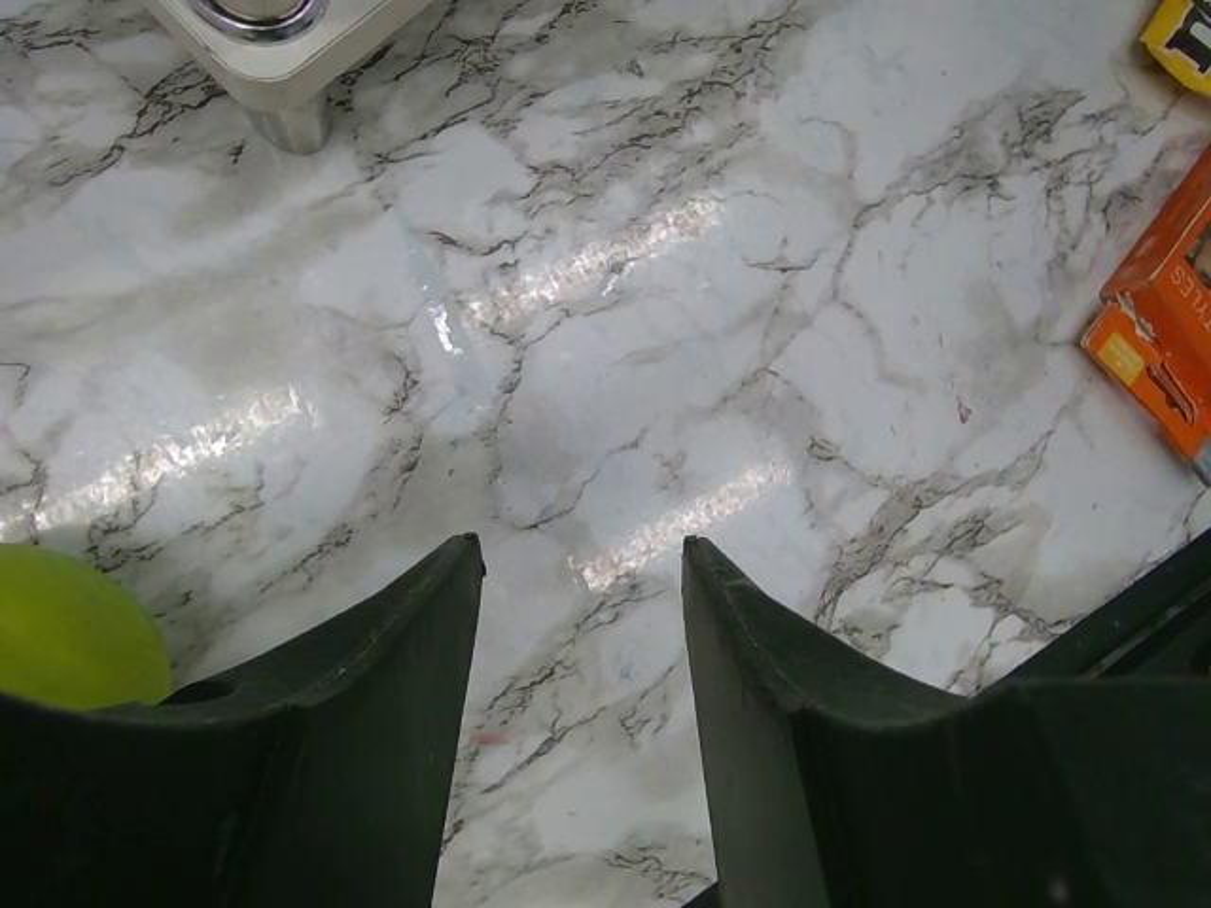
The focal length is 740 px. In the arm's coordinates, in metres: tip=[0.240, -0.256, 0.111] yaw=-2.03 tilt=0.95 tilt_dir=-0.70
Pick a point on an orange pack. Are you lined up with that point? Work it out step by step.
Orange pack: at (1149, 339)
Going straight down, the gripper lands at: (497, 532)
Error right in the picture ≈ 0.276 m
Error up in the picture ≈ 0.076 m
Picture right, in the arm's axes = (cos(yaw), sin(yaw)) = (cos(-2.03), sin(-2.03)) = (-0.443, -0.896)
Picture up, in the arm's axes = (-sin(yaw), cos(yaw)) = (0.896, -0.443)
Move = error right × picture right + error up × picture up = 0.276 × (-0.443, -0.896) + 0.076 × (0.896, -0.443) = (-0.054, -0.281) m
Goal = tip + move = (0.240, -0.256) + (-0.054, -0.281) = (0.186, -0.537) m
Length of the move = √((-0.054)² + (-0.281)²) = 0.286 m
Lined up (within 0.02 m)? 0.286 ≥ 0.02, so no
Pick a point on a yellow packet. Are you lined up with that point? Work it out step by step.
Yellow packet: at (1175, 38)
Going straight down, the gripper lands at: (497, 532)
Error right in the picture ≈ 0.291 m
Error up in the picture ≈ 0.208 m
Picture right, in the arm's axes = (cos(yaw), sin(yaw)) = (cos(-2.03), sin(-2.03)) = (-0.443, -0.896)
Picture up, in the arm's axes = (-sin(yaw), cos(yaw)) = (0.896, -0.443)
Move = error right × picture right + error up × picture up = 0.291 × (-0.443, -0.896) + 0.208 × (0.896, -0.443) = (0.057, -0.353) m
Goal = tip + move = (0.240, -0.256) + (0.057, -0.353) = (0.297, -0.609) m
Length of the move = √(0.057² + (-0.353)²) = 0.358 m
Lined up (within 0.02 m)? 0.358 ≥ 0.02, so no
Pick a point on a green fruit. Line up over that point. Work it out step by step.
Green fruit: at (82, 647)
Going straight down, the gripper lands at: (497, 532)
Error right in the picture ≈ -0.102 m
Error up in the picture ≈ -0.021 m
Picture right, in the arm's axes = (cos(yaw), sin(yaw)) = (cos(-2.03), sin(-2.03)) = (-0.443, -0.896)
Picture up, in the arm's axes = (-sin(yaw), cos(yaw)) = (0.896, -0.443)
Move = error right × picture right + error up × picture up = -0.102 × (-0.443, -0.896) + (-0.021) × (0.896, -0.443) = (0.026, 0.101) m
Goal = tip + move = (0.240, -0.256) + (0.026, 0.101) = (0.266, -0.155) m
Length of the move = √(0.026² + 0.101²) = 0.104 m
Lined up to begin with (within 0.02 m)? 0.104 ≥ 0.02, so no
